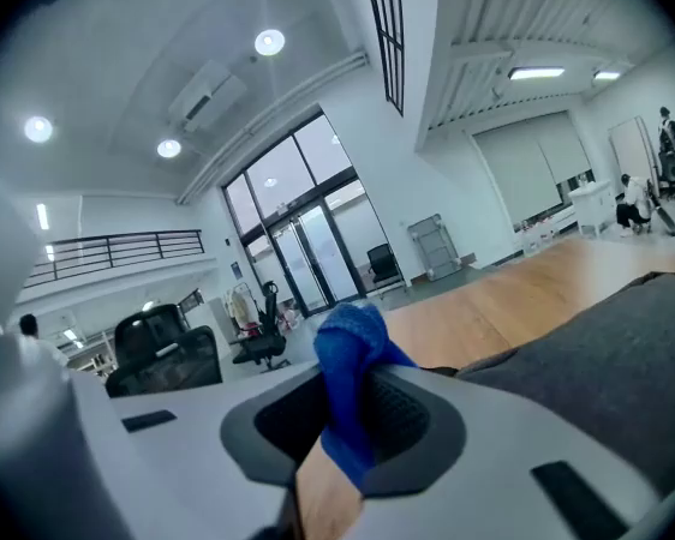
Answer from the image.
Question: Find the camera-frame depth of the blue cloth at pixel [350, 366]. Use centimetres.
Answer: about 9.1 cm

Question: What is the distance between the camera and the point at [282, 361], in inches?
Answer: about 87.7 in

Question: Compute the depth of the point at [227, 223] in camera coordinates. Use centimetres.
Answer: about 455.2 cm

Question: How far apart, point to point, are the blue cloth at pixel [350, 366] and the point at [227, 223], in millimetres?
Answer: about 5581 mm

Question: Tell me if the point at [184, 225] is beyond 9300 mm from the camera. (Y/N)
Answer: N

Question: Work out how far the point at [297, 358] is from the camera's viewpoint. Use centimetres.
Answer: about 250.0 cm

